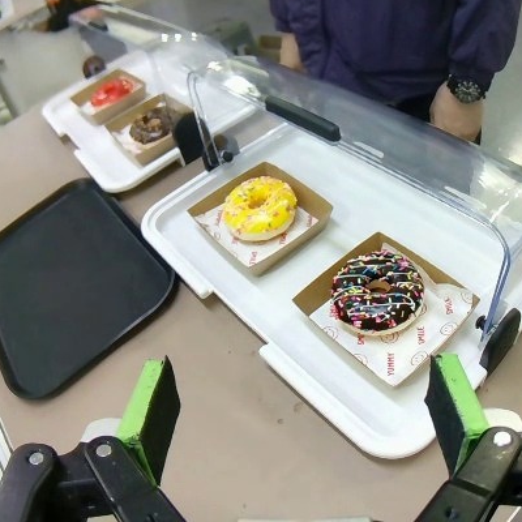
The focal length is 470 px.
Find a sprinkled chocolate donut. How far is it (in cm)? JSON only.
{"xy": [379, 287], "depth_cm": 46.1}
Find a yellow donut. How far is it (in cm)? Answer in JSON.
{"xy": [260, 209], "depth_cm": 56.4}
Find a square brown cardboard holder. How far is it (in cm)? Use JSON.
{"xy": [312, 202], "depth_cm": 58.2}
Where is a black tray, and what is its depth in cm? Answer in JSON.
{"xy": [68, 277], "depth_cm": 56.6}
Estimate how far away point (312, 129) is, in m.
0.405
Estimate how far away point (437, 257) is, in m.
0.524
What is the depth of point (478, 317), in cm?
44.7
